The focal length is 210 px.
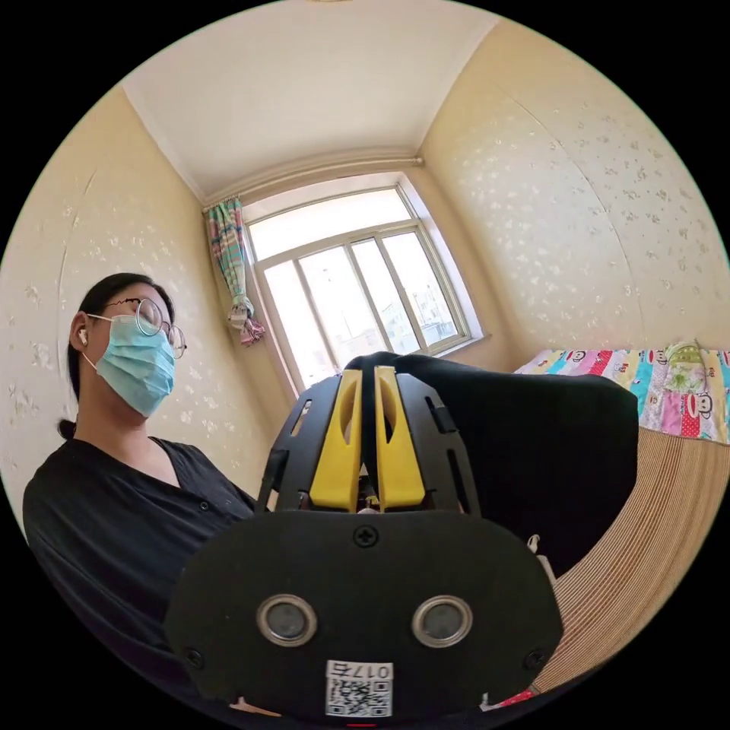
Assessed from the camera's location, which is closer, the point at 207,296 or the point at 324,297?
the point at 207,296

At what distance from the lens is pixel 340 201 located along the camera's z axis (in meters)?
1.635

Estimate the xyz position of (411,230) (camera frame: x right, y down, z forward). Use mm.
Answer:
(439, -1363, 1755)

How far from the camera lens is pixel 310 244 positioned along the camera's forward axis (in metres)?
1.599

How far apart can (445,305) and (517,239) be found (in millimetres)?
872

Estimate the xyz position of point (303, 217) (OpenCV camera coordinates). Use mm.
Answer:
(-562, -1408, 1590)

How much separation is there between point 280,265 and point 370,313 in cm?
88.0

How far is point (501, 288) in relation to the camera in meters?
1.540

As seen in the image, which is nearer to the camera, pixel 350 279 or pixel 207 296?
pixel 207 296

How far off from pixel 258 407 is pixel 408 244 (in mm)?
1916

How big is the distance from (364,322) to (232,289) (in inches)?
41.20

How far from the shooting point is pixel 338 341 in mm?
1673

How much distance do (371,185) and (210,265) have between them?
64.36 inches

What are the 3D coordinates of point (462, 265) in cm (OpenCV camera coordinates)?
(85.7, -94.0, 162.0)

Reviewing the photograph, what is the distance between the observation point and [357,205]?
5.456ft

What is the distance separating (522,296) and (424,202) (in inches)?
47.72

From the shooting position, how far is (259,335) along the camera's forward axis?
1.384 metres

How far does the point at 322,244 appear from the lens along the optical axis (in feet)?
5.297

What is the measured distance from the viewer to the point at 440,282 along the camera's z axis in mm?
1822

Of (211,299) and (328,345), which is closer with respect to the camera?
(211,299)

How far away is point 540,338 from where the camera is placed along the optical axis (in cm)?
134.0
